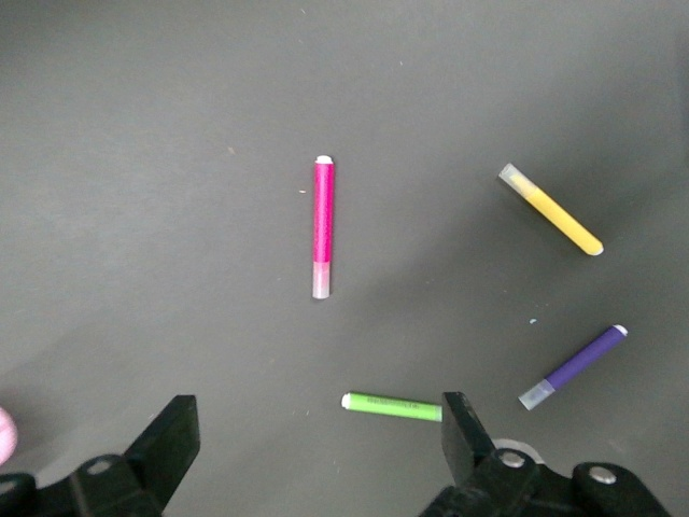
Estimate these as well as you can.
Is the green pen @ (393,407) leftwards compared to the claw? no
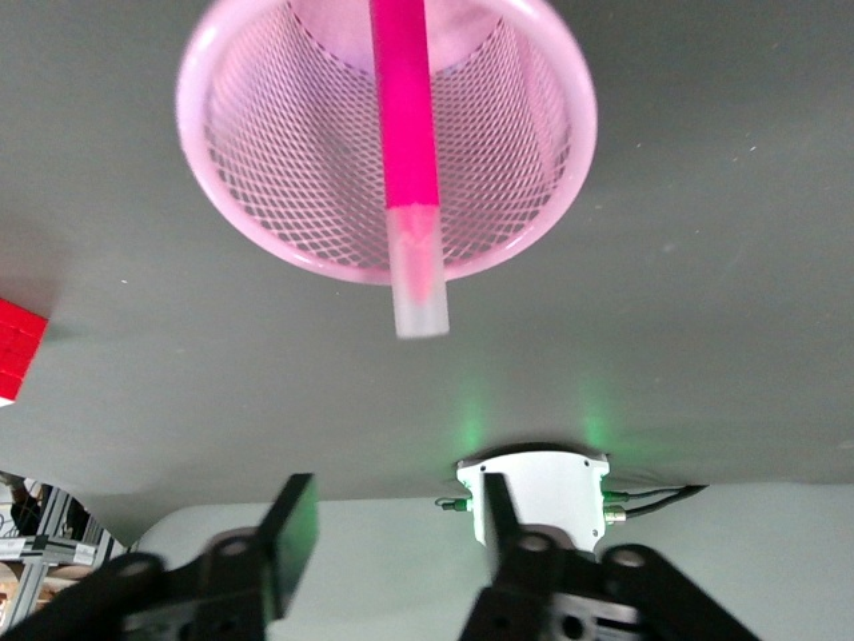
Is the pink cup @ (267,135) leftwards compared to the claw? yes
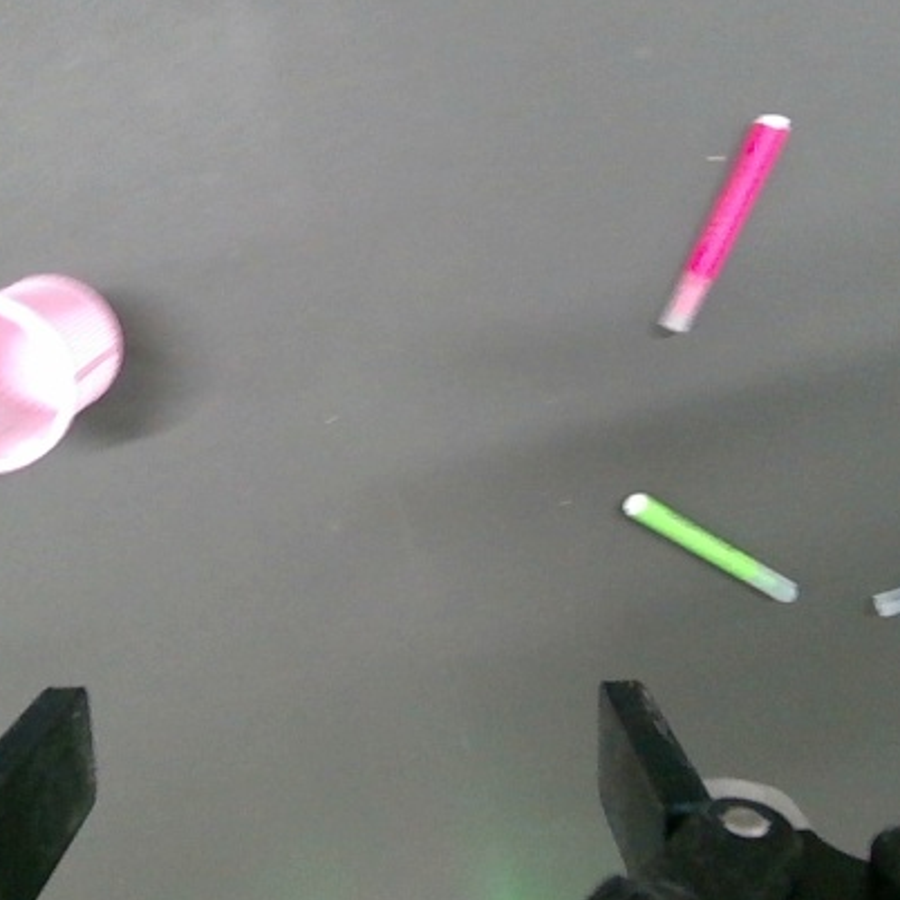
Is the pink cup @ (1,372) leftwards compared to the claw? yes
